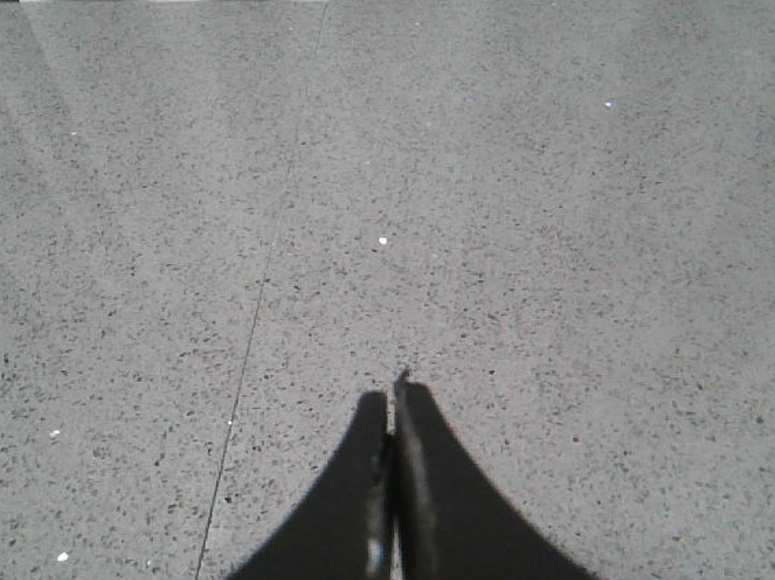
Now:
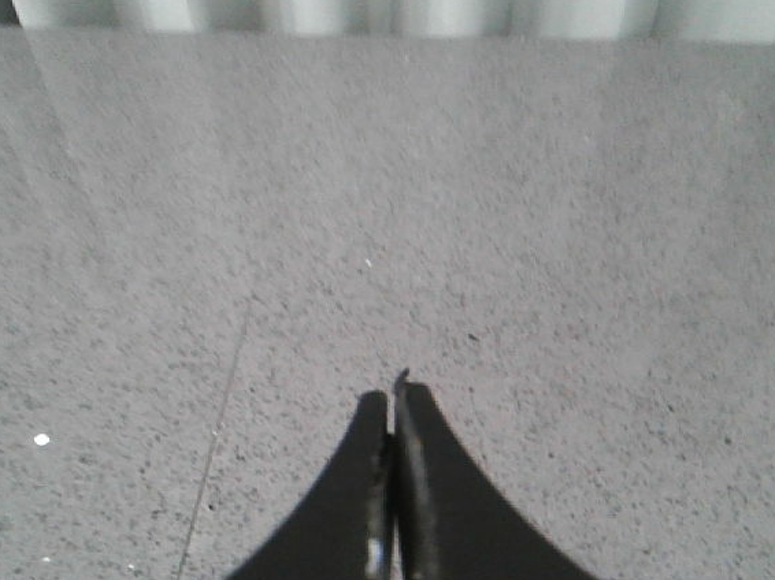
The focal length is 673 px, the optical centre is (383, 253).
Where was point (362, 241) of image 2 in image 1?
[375, 219]
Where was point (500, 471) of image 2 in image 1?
[523, 457]
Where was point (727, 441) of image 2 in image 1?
[759, 420]
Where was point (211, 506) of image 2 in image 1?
[228, 499]
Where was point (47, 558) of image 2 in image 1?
[63, 556]
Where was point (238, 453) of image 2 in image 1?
[254, 443]
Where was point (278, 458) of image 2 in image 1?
[295, 448]
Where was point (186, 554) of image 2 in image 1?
[204, 549]
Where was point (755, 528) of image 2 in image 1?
out of view
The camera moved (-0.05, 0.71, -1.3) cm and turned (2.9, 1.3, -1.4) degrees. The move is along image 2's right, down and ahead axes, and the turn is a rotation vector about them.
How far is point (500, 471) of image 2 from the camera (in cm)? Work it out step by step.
In image 1: (523, 457)
Lens distortion: small
Without the rotation = (523, 457) rotated by (-2.9, -1.3, 1.4) degrees = (504, 497)
Shift in y = 497 - 471 = 26 px
Pixels from centre = 497 - 253 = 244 px
Depth = (focal length * move down - pixels from centre * move ahead) / shift = (673 * 0.71 - 244 * (-1.3)) / 26 = (477.83 - (-317.2)) / 26 = 795.03 / 26 = 30.6 cm
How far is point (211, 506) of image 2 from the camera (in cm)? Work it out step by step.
In image 1: (228, 499)
Lens distortion: small
Without the rotation = (228, 499) rotated by (-2.9, -1.3, 1.4) degrees = (202, 536)
Shift in y = 536 - 506 = 30 px
Pixels from centre = 536 - 253 = 283 px
Depth = (focal length * move down - pixels from centre * move ahead) / shift = (673 * 0.71 - 283 * (-1.3)) / 30 = (477.83 - (-367.9)) / 30 = 845.73 / 30 = 28.2 cm
